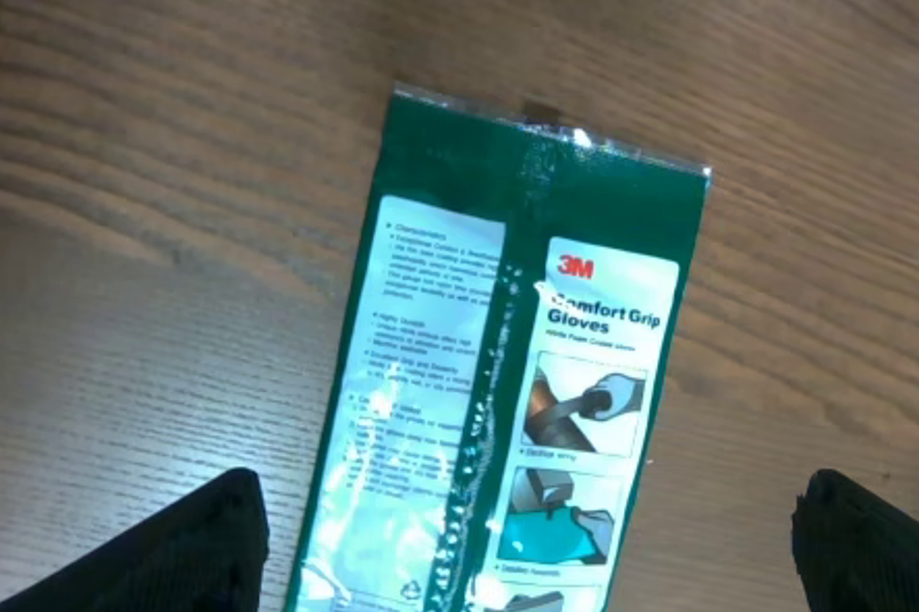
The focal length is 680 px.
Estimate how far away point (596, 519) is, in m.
0.288
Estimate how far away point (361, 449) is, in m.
0.267
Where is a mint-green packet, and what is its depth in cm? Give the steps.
Pixel: (532, 225)
Edges: (338, 362), (647, 434)
Apparent size = sqrt((647 - 338)^2 + (434 - 362)^2) = 317 px
Physical size ≈ 13.4 cm
Depth = focal length * physical size / apparent size = 680 * 13.4 / 317 = 28.7 cm
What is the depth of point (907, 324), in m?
0.339
